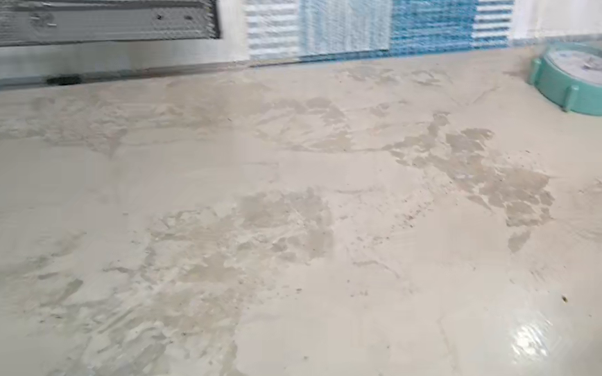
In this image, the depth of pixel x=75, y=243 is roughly 40.4 centimeters.
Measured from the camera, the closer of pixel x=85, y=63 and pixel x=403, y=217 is pixel x=403, y=217.
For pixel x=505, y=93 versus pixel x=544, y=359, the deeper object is pixel x=505, y=93.
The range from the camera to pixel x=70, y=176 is 46.1 centimeters.
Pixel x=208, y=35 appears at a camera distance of 48.0 centimeters.
